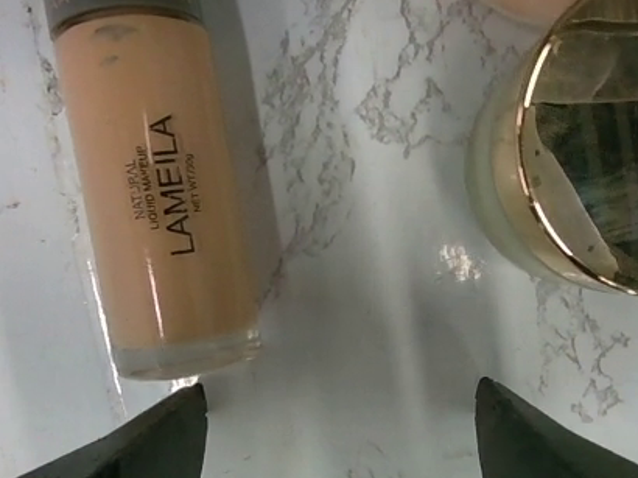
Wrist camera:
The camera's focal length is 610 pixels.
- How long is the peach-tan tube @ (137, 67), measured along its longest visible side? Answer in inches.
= 2.8
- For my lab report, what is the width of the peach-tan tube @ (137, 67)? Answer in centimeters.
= 3.1
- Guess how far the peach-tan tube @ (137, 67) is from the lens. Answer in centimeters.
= 11.5
